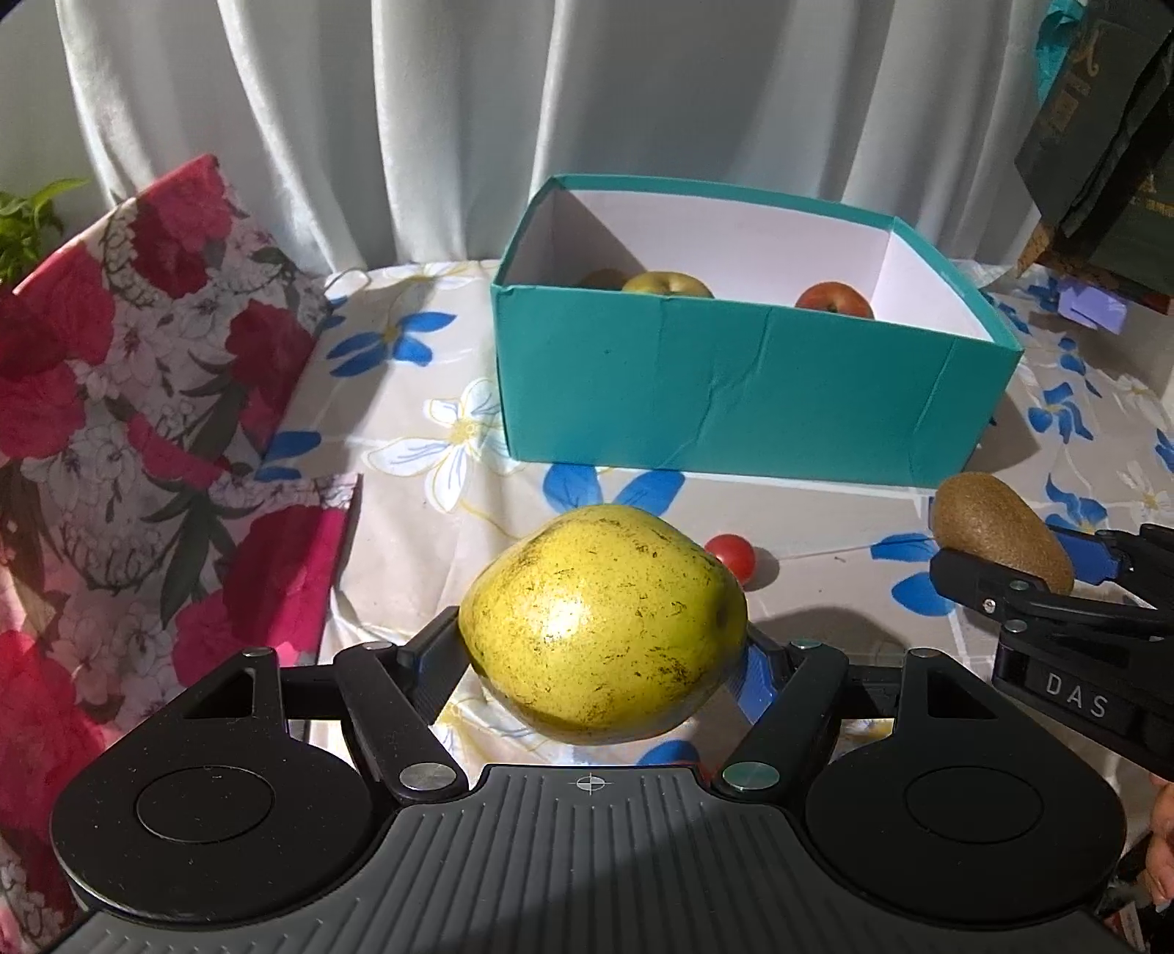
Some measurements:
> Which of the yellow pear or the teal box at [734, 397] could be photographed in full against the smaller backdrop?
the yellow pear
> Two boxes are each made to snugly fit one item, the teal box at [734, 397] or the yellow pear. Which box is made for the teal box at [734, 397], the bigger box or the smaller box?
the bigger box
